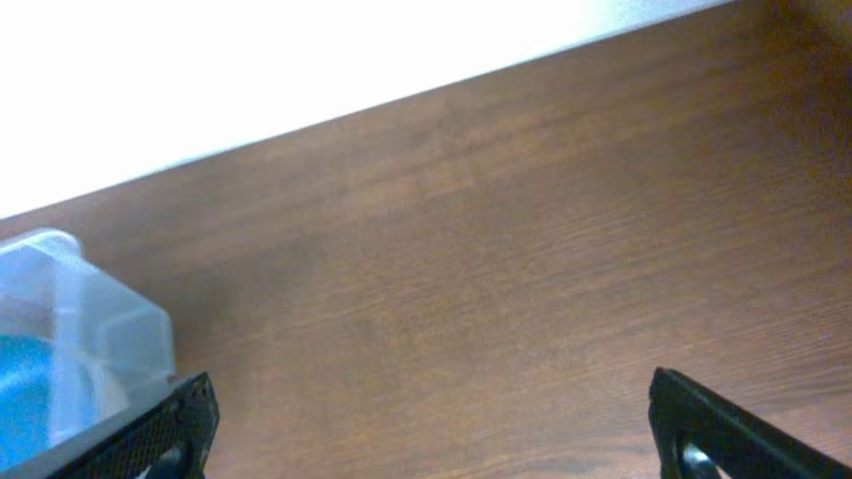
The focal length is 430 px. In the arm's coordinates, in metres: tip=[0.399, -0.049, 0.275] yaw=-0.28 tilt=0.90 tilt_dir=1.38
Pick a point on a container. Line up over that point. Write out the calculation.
Container: at (87, 353)
Spot straight below the gripper: (464, 438)
Offset right in the picture ≈ -0.254 m
Offset up in the picture ≈ 0.049 m
Picture right, in the arm's axes = (cos(yaw), sin(yaw)) = (cos(-0.28), sin(-0.28)) = (0.961, -0.276)
Picture up, in the arm's axes = (-sin(yaw), cos(yaw)) = (0.276, 0.961)
Move = offset right × picture right + offset up × picture up = -0.254 × (0.961, -0.276) + 0.049 × (0.276, 0.961) = (-0.231, 0.117) m
Target = tip + move = (0.399, -0.049) + (-0.231, 0.117) = (0.168, 0.068) m
Length of the move = √((-0.231)² + 0.117²) = 0.259 m
Lined up already (within 0.02 m)? 0.259 ≥ 0.02, so no
